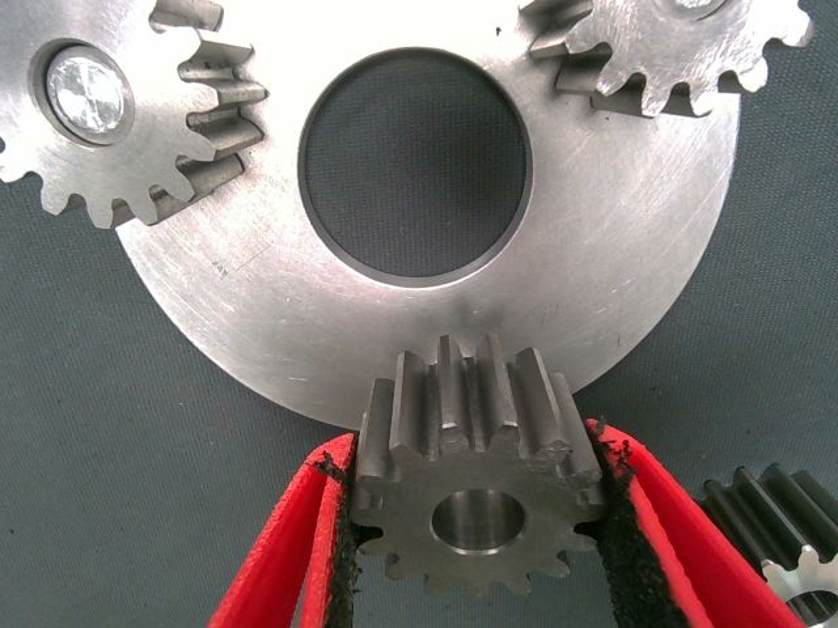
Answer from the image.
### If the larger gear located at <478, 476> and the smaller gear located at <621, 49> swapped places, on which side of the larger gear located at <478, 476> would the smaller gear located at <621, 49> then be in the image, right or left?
left

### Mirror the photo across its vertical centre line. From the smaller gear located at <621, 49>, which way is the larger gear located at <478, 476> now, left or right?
right

